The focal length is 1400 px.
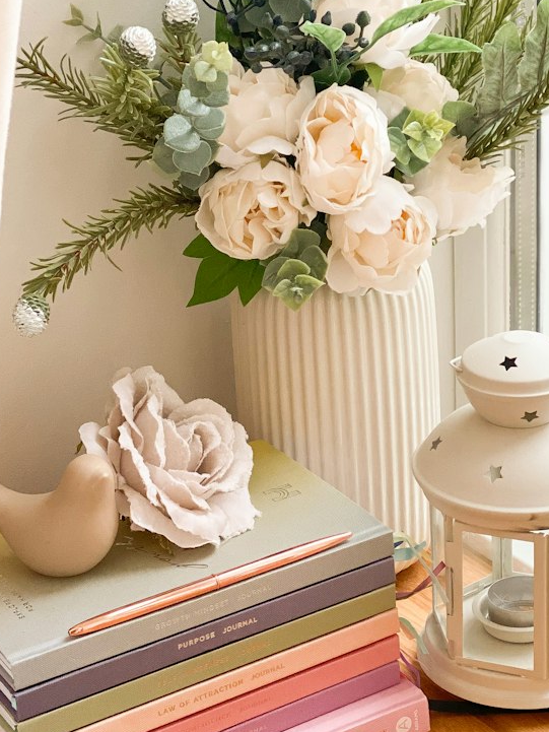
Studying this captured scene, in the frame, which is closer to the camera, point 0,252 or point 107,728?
point 107,728

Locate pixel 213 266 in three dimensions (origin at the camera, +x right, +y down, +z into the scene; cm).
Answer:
(-5, -8, 110)

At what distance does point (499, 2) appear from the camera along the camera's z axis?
1057mm

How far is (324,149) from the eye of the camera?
0.98m

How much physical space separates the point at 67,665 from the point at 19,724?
0.05 m

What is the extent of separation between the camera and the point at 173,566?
1009mm

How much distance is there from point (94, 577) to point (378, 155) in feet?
1.18

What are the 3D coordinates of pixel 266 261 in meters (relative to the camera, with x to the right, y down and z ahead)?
(-0.01, -0.08, 1.06)

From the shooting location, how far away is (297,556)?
1.01m

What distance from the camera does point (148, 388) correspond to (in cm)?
109

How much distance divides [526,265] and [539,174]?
0.29 ft

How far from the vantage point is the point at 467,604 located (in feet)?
3.79

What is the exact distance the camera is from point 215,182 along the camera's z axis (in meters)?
1.03

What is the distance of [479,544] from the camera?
4.13ft

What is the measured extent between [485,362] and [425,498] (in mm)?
228

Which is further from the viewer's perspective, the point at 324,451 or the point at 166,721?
the point at 324,451

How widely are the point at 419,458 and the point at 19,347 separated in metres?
0.36

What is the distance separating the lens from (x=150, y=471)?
1.02 meters

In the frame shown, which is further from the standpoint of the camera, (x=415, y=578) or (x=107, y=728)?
(x=415, y=578)

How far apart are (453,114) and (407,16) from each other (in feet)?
0.34

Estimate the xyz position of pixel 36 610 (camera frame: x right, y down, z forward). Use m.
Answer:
(-0.16, 0.17, 0.98)
